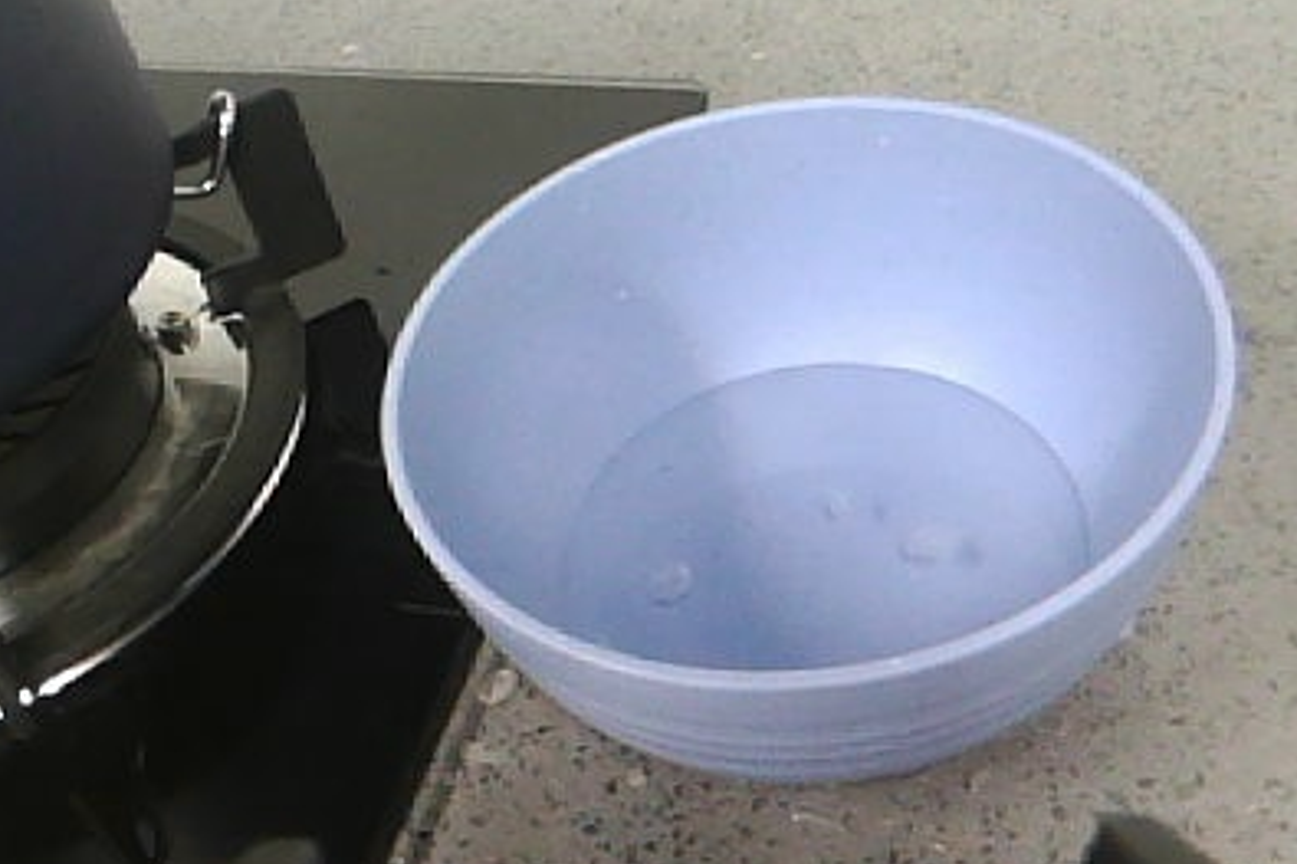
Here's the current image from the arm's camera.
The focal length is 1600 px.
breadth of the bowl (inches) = 5.5
